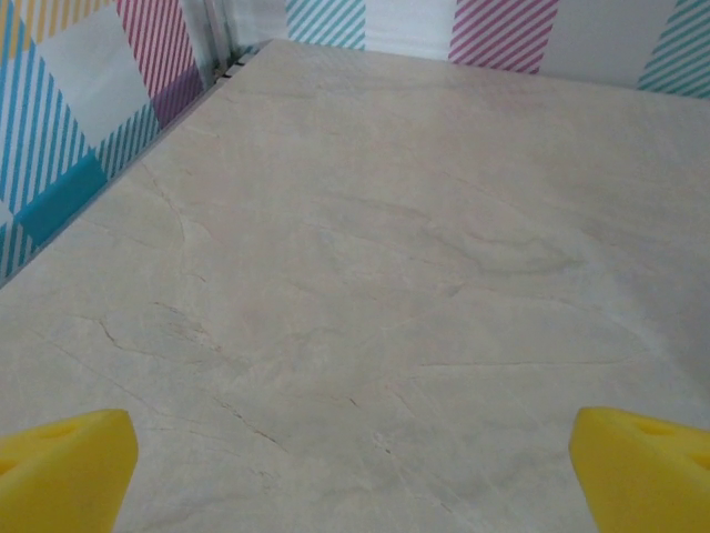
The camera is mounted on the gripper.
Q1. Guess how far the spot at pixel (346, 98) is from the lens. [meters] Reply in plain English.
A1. 0.39 metres.

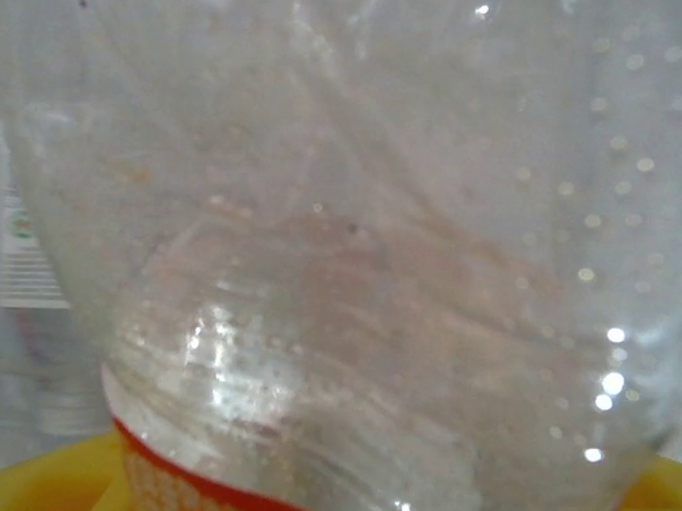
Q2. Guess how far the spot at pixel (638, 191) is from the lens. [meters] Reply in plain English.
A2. 0.21 metres.

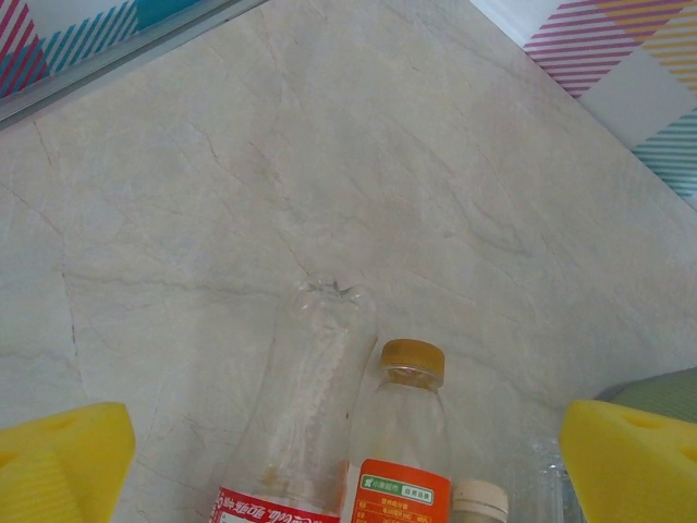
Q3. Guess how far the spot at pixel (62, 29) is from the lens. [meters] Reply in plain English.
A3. 0.31 metres.

